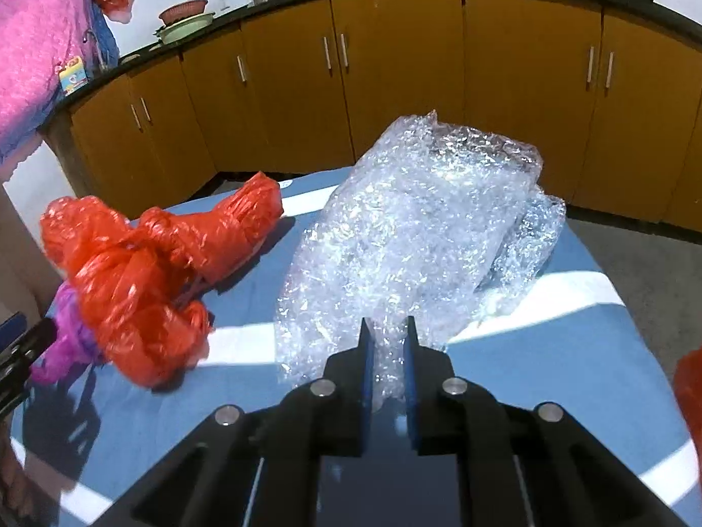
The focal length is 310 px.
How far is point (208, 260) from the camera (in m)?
0.178
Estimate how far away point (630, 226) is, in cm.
90.3
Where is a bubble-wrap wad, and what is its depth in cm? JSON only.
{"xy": [439, 229], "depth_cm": 14.9}
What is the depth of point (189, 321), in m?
0.159
